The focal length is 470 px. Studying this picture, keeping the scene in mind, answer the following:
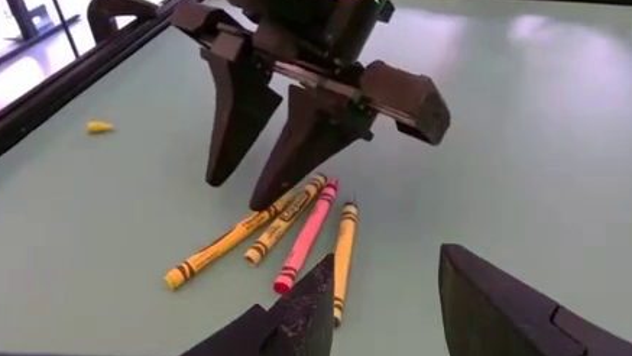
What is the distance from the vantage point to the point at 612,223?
0.870 feet

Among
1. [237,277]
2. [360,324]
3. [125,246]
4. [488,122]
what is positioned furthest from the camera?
[488,122]

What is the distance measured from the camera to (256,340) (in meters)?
0.063

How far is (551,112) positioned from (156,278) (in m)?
0.307

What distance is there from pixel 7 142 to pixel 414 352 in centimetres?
32.3

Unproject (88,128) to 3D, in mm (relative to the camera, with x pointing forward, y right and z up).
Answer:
(358, -171, 38)

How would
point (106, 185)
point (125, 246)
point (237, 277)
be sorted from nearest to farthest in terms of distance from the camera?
point (237, 277) < point (125, 246) < point (106, 185)

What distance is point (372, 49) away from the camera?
0.452 metres

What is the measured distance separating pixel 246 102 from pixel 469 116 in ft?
0.584

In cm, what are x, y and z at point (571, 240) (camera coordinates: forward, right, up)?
(25.6, 14.4, -3.5)

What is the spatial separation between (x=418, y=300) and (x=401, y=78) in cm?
10.8

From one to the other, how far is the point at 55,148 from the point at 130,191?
0.288ft

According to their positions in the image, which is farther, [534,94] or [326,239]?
[534,94]

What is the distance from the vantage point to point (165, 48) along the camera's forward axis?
473mm

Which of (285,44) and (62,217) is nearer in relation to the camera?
(285,44)

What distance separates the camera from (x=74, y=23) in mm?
2752

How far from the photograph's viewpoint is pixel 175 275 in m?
0.240

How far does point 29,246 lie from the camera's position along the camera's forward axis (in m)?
0.271

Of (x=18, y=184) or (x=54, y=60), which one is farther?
(x=54, y=60)

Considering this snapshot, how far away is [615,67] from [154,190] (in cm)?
40.1

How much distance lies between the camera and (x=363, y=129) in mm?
254

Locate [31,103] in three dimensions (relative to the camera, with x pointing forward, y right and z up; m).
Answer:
(0.374, -0.223, 0.058)

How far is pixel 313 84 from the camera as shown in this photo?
0.246 m
